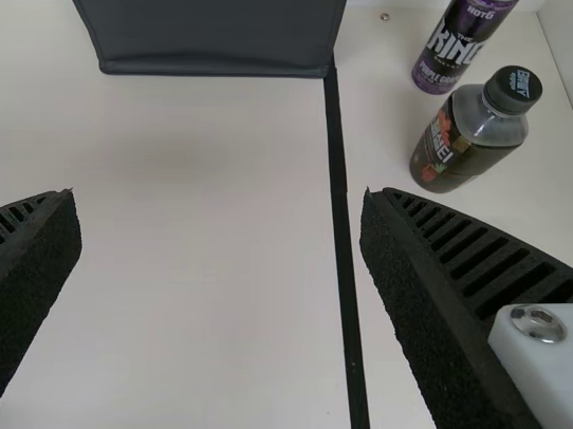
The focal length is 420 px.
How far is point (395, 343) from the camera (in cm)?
40.4
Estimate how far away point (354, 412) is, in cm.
37.8
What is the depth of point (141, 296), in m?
0.42
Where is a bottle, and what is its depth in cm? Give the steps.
Pixel: (478, 127)
Opposite edges: (451, 95), (499, 160)
Apparent size = √((499 - 451)² + (160 - 95)²) = 81 px
Real size ≈ 7.5 cm
Depth = focal length · real size / apparent size = 420 · 7.5 / 81 = 38.9 cm
